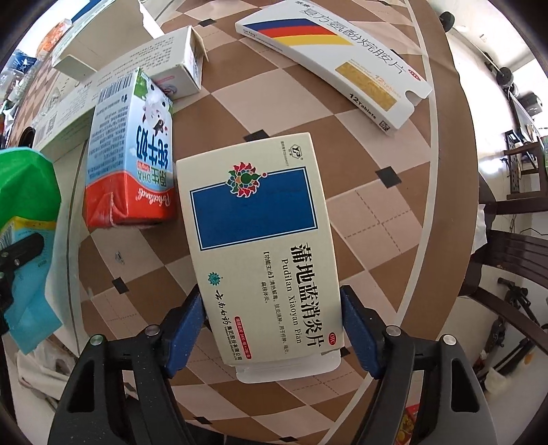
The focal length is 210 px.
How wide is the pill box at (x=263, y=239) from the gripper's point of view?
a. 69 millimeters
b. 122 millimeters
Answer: a. 69 millimeters
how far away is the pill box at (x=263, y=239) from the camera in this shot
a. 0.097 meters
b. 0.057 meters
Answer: a. 0.097 meters
